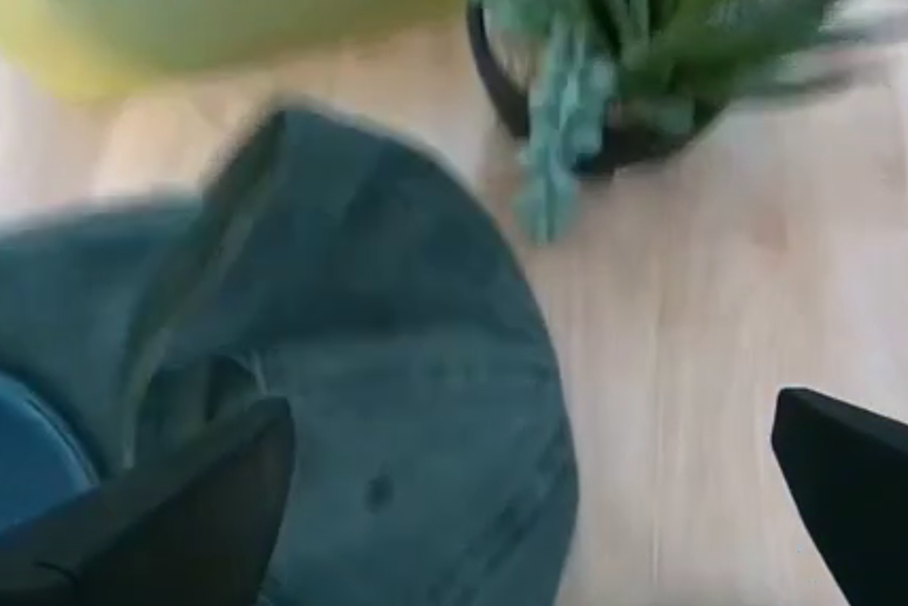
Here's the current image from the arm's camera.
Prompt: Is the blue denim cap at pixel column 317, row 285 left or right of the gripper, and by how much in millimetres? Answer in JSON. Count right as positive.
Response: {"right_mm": -56}

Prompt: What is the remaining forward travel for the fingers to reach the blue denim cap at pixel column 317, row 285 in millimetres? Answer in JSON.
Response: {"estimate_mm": 106}

